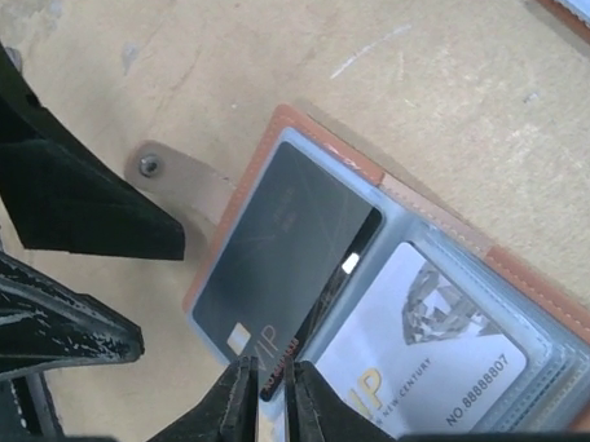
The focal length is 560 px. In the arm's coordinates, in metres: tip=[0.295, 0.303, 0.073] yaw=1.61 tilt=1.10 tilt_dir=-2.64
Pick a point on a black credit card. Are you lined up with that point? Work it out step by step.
Black credit card: at (308, 222)
Going straight down, the gripper lands at: (359, 342)
Gap right in the picture: about -0.023 m
Gap up in the picture: about 0.042 m
Picture right, in the arm's axes = (cos(yaw), sin(yaw)) = (cos(1.61), sin(1.61)) = (-0.039, 0.999)
Picture up, in the arm's axes = (-sin(yaw), cos(yaw)) = (-0.999, -0.039)
Move = gap right * picture right + gap up * picture up = -0.023 * (-0.039, 0.999) + 0.042 * (-0.999, -0.039) = (-0.041, -0.025) m
New position = tip + move = (0.295, 0.303) + (-0.041, -0.025) = (0.254, 0.278) m
Length of the move = sqrt((-0.041)^2 + (-0.025)^2) = 0.048 m
Lined up (within 0.02 m)? 0.048 >= 0.02, so no
